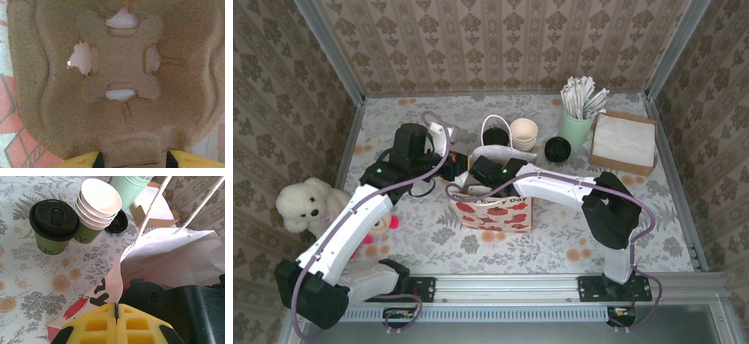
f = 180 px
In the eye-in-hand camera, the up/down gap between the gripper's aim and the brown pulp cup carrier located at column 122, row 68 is 3.7 cm up.
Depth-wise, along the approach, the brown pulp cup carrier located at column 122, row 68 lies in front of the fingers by 3.9 cm.
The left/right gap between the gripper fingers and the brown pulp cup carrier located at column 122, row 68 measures 0.7 cm left.
